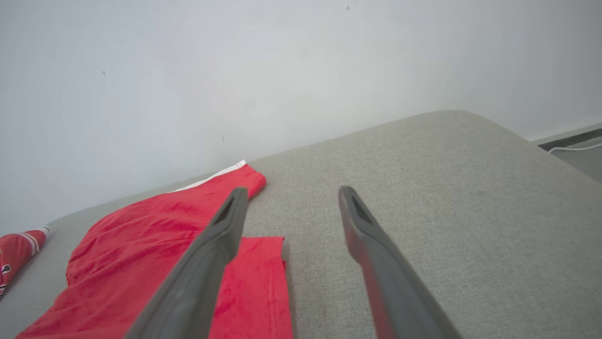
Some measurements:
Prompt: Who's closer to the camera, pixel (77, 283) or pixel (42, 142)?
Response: pixel (77, 283)

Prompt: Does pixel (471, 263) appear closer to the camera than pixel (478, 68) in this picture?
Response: yes

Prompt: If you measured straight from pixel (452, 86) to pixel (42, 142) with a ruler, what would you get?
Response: approx. 1.06m

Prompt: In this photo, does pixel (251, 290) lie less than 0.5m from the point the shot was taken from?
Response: yes

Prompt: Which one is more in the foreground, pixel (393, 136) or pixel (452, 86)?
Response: pixel (393, 136)

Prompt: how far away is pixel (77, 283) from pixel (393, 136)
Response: approx. 0.48m

